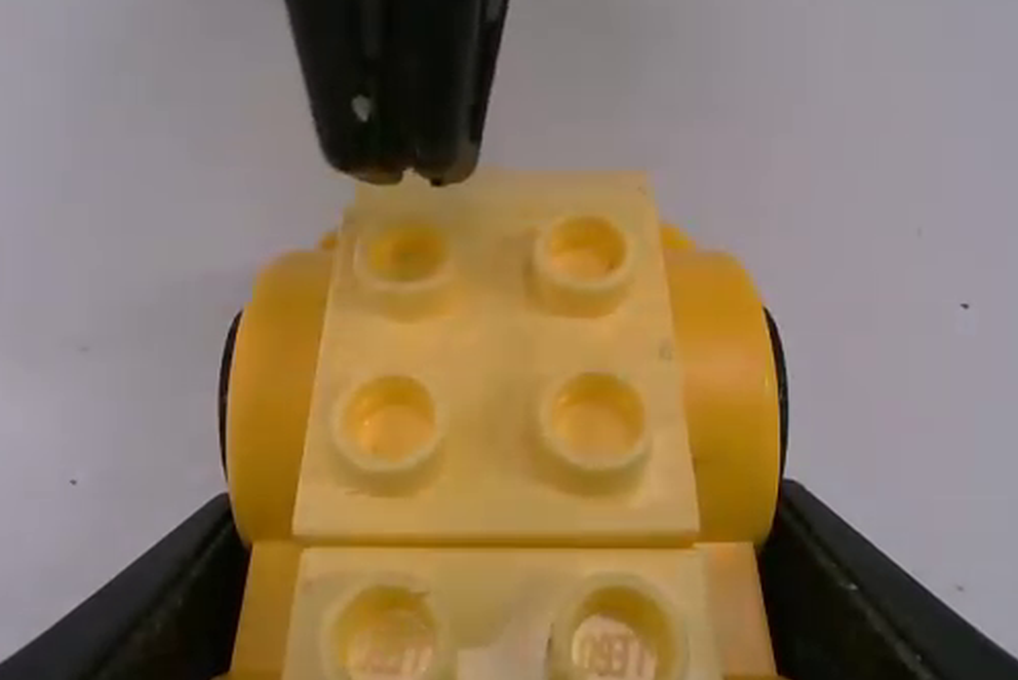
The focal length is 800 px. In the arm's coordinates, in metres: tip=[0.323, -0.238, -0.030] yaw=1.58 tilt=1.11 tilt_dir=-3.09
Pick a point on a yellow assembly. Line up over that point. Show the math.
Yellow assembly: pixel (483, 362)
Where the gripper would land: (503, 534)
Error right in the picture: about 0.001 m
Error up in the picture: about 0.005 m
Picture right, in the arm's axes = (cos(yaw), sin(yaw)) = (cos(1.58), sin(1.58)) = (-0.009, 1.000)
Picture up, in the arm's axes = (-sin(yaw), cos(yaw)) = (-1.000, -0.009)
Move = error right * picture right + error up * picture up = 0.001 * (-0.009, 1.000) + 0.005 * (-1.000, -0.009) = (-0.005, 0.001) m
New position = tip + move = (0.323, -0.238) + (-0.005, 0.001) = (0.318, -0.237) m
Length of the move = sqrt((-0.005)^2 + 0.001^2) = 0.005 m
Lined up already (within 0.02 m)? 0.005 < 0.02, so yes
